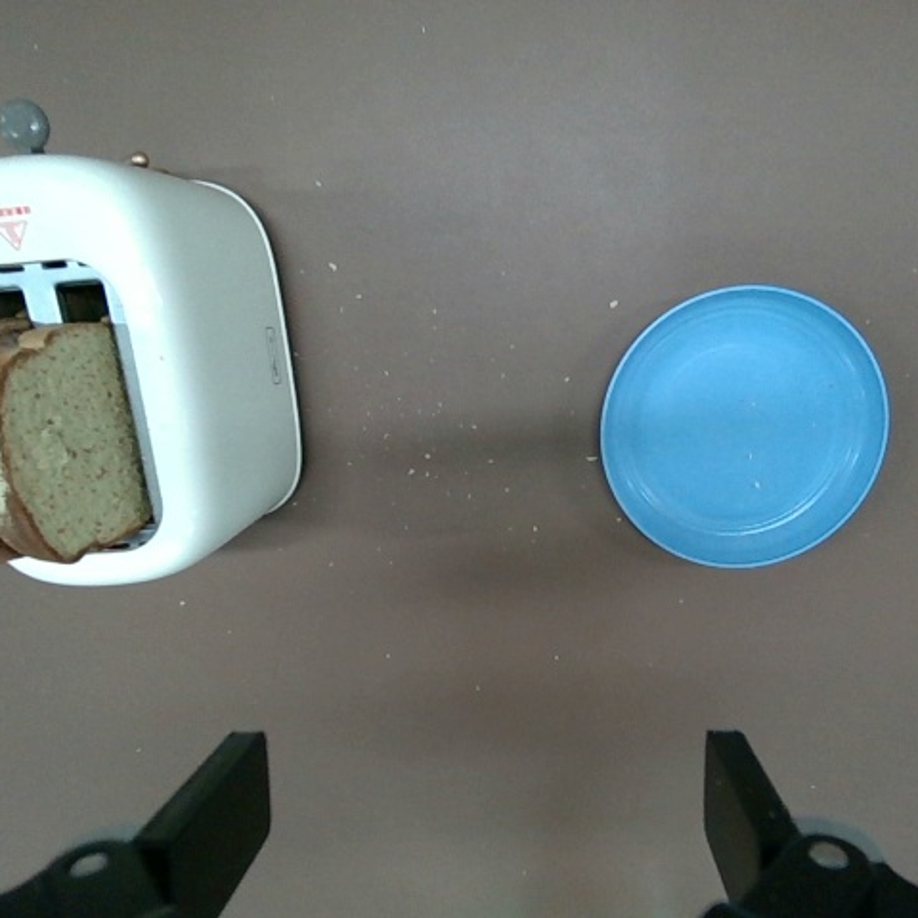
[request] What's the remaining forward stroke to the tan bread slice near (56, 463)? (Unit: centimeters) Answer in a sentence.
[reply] In the gripper's forward direction, the gap from the tips to the tan bread slice near (56, 463) measures 17.7 cm.
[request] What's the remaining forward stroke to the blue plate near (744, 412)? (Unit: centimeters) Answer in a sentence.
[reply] In the gripper's forward direction, the gap from the tips to the blue plate measures 37.1 cm.
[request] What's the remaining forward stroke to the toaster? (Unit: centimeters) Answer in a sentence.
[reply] In the gripper's forward direction, the gap from the tips to the toaster measures 20.5 cm.
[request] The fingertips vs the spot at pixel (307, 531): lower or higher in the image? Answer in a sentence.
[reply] The fingertips are lower in the image.
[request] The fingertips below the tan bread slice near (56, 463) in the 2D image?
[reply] Yep.
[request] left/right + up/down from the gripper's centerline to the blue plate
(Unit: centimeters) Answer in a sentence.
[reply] In its own frame, the gripper should go toward the blue plate by 15.8 cm to the right and 6.9 cm up.
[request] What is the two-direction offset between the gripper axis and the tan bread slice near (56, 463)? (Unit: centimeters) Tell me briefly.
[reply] Shift 21.0 cm to the left and 4.8 cm up.
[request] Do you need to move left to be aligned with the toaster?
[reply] yep
